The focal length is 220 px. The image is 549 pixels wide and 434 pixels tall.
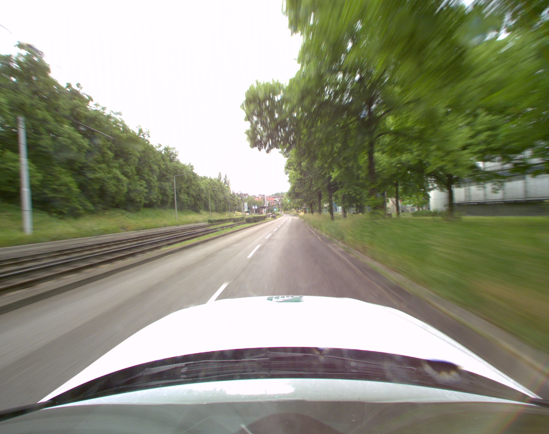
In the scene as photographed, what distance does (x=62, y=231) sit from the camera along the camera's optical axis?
22367 millimetres

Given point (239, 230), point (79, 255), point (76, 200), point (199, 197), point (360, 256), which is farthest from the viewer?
point (199, 197)

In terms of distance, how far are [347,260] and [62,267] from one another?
9.88 metres

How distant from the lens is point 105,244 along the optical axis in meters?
15.4

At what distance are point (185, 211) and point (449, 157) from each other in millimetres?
65601

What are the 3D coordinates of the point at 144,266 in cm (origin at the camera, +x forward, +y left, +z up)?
(709, 398, -151)

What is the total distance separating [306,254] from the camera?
8244 mm

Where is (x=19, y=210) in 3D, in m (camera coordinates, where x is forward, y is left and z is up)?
(23.02, 25.15, 0.67)

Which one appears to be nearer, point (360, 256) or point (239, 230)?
point (360, 256)

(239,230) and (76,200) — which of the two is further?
(76,200)

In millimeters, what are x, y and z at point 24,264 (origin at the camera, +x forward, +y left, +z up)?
(9123, 9716, -1824)

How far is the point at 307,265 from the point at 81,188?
39.3 m

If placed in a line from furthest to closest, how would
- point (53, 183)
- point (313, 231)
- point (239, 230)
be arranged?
point (53, 183)
point (239, 230)
point (313, 231)

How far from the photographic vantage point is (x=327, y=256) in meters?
7.95

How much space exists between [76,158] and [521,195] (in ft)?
174

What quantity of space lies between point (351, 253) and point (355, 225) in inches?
52.1

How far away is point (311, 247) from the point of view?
1024 centimetres

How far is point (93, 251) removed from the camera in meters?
12.4

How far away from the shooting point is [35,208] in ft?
80.0

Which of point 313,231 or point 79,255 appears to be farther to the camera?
point 313,231

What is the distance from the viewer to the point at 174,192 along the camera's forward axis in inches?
1985

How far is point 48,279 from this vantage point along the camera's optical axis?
20.7ft

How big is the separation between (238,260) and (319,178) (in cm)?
1412
